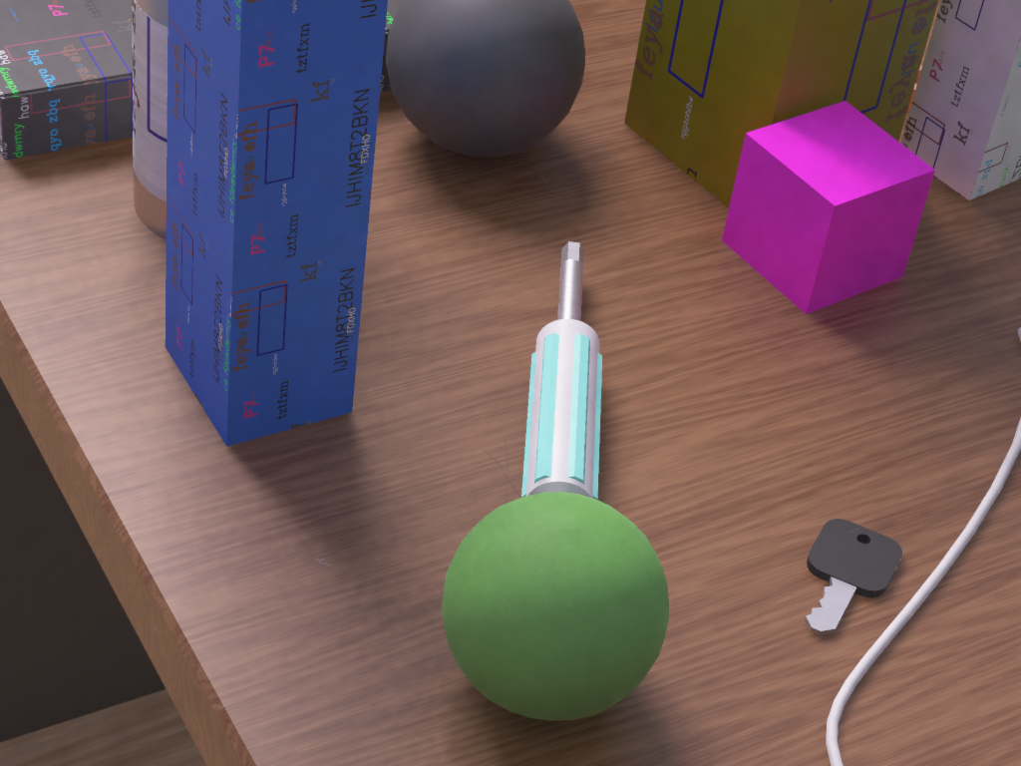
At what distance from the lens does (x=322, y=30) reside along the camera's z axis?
51.8 cm

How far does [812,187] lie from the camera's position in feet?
2.134

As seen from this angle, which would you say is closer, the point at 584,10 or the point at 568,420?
the point at 568,420

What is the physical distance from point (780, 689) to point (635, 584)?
2.71 inches

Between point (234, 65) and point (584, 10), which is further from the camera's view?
point (584, 10)

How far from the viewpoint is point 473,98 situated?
675mm

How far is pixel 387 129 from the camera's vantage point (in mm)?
724

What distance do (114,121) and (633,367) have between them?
0.640ft

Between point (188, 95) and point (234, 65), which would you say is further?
point (188, 95)

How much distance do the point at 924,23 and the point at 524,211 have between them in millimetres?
147

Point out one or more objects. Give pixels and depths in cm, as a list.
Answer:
- block [826,205]: 64.8 cm
- ball [555,606]: 49.7 cm

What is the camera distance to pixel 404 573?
0.567 meters

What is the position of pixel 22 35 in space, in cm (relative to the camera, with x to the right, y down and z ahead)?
(-16.2, -11.5, 69.7)

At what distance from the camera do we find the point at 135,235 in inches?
26.12

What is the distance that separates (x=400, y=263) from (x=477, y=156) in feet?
0.185

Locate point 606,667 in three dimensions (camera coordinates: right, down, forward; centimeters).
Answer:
(2.3, 6.8, 50.2)

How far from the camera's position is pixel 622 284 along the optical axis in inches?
26.50

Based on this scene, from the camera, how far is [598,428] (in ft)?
1.968
